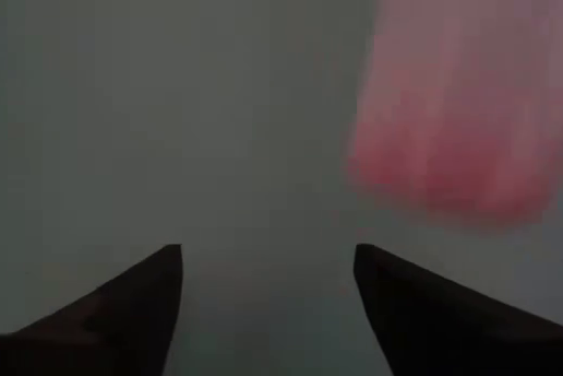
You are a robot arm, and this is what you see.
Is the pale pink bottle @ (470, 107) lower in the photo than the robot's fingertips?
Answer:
No.
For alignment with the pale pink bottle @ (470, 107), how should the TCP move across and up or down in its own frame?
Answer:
Move the gripper 10.2 centimeters right and 4.0 centimeters up.
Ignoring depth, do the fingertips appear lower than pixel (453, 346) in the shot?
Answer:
No.
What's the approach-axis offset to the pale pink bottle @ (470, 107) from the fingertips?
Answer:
About 7.7 centimeters.
